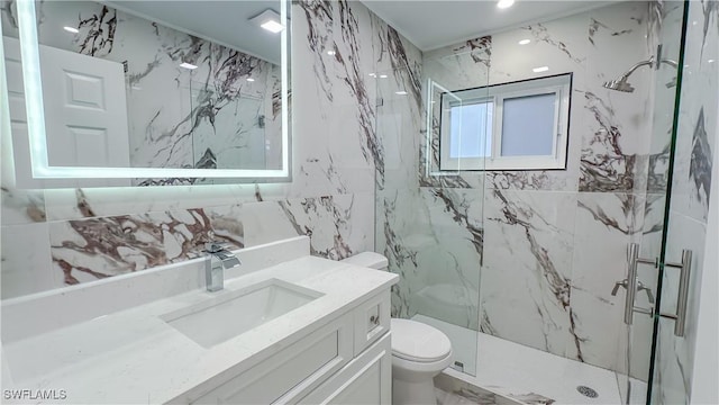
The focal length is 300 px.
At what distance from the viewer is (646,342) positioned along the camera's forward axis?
3.65 ft

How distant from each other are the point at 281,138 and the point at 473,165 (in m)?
1.34

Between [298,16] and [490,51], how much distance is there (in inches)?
57.6

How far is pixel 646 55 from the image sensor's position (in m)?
1.74

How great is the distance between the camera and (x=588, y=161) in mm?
1918

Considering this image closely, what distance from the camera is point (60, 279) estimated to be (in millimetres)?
821

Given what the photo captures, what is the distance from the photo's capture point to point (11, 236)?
29.4 inches

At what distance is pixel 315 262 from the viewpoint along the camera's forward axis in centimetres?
141

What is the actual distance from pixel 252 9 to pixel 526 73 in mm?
1824

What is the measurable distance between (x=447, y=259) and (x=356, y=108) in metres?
1.23

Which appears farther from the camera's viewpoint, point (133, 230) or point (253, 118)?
point (253, 118)

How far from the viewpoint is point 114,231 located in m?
0.91

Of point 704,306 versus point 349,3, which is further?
point 349,3

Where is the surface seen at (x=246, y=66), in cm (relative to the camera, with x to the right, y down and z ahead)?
(-48, -57, 128)

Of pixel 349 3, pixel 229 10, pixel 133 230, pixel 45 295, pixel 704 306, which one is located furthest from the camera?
pixel 349 3

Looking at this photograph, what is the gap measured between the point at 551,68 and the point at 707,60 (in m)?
1.58

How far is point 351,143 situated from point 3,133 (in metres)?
1.37

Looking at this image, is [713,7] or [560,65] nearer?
[713,7]

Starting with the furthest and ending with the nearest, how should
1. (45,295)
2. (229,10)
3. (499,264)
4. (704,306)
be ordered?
(499,264) → (229,10) → (45,295) → (704,306)

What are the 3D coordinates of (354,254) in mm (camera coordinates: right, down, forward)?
(-31, 323, 1868)

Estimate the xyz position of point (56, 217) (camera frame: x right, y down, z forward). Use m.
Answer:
(-0.81, 0.04, 0.81)

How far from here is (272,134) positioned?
137 cm

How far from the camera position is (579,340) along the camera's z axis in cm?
200
